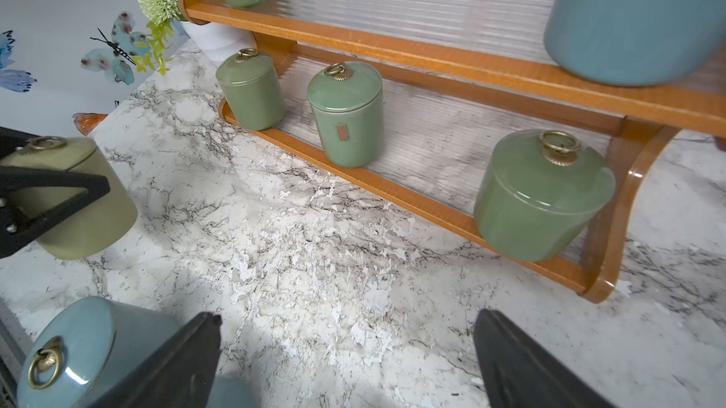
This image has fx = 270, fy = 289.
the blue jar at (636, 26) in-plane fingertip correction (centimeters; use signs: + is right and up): 13.0, 8.9
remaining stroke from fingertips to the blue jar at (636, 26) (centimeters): 7.9
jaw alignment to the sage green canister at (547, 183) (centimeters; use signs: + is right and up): 13.5, 0.0
